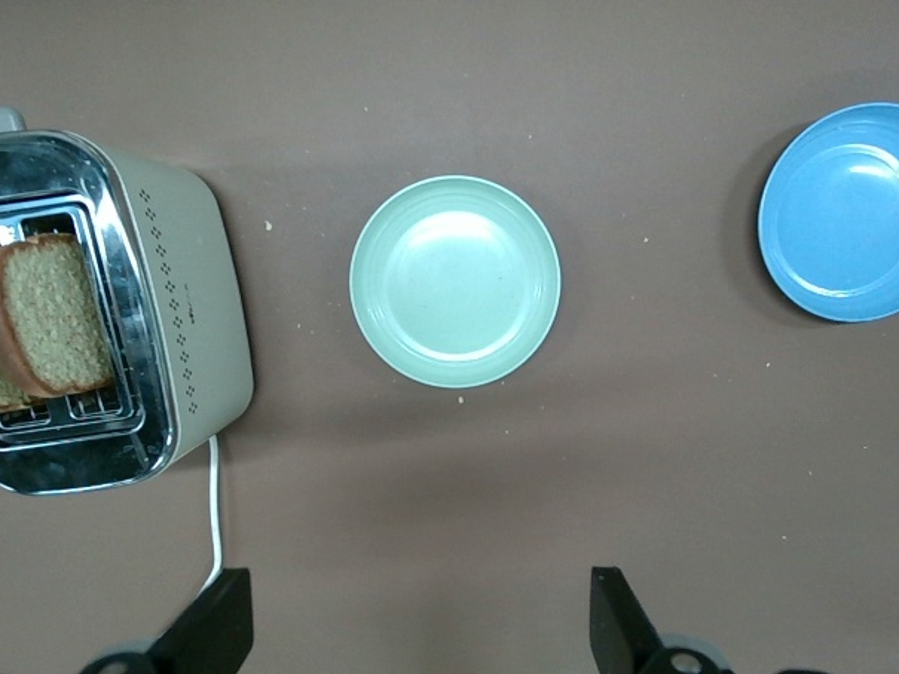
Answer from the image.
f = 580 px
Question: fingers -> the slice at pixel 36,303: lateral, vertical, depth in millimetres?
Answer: 261 left, 82 up and 208 forward

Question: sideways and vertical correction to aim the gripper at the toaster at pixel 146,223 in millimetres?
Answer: 212 left and 139 up

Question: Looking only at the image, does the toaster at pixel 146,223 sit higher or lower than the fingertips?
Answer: higher

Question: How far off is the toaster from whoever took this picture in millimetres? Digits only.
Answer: 404

